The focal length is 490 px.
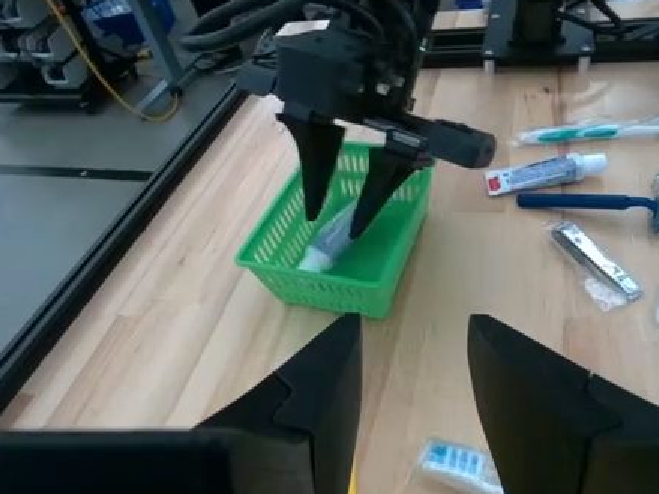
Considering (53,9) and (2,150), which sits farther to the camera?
(2,150)

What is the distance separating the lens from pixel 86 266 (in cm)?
44.9

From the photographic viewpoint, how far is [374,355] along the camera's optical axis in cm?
33.3

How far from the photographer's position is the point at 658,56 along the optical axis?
0.513m

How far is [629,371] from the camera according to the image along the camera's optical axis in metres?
0.281

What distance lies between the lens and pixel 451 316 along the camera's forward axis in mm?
342

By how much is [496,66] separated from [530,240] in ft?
0.970

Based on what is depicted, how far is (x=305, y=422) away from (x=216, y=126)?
0.584 m

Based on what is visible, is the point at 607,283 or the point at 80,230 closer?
the point at 607,283

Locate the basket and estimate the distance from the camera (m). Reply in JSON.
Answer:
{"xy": [338, 259], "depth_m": 0.399}

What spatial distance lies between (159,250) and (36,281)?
171.4cm

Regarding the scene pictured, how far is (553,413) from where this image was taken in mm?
63

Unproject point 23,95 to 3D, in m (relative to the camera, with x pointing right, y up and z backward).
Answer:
(-1.715, 0.852, -2.892)

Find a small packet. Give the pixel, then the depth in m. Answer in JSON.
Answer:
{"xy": [457, 464], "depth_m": 0.257}

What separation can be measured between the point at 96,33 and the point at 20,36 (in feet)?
1.450

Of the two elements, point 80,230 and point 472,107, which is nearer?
point 472,107

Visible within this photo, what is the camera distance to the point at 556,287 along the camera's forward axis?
0.338m

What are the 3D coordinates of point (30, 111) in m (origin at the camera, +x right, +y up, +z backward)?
(-1.776, 0.807, -3.067)

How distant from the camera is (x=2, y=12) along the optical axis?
8.419 ft
